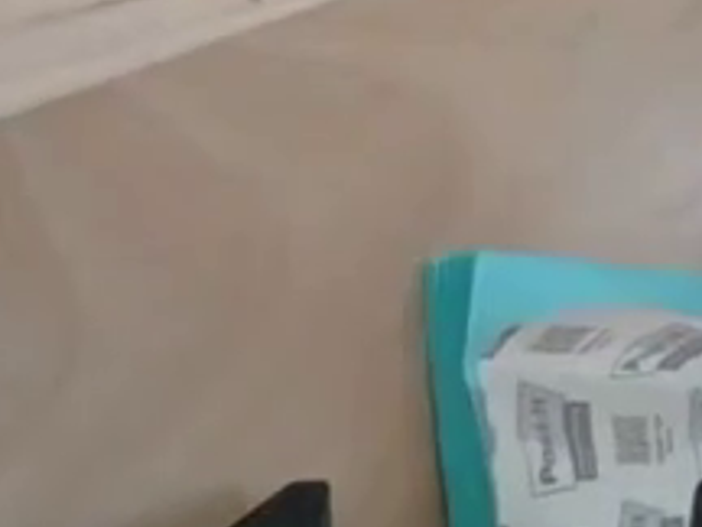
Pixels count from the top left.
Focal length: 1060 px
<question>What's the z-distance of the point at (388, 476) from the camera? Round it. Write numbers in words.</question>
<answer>twelve centimetres</answer>
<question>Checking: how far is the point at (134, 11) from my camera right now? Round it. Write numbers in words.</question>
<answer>twelve centimetres</answer>
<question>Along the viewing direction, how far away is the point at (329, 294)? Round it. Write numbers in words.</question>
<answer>thirteen centimetres</answer>
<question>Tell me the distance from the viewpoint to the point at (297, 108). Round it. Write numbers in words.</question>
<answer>thirteen centimetres</answer>
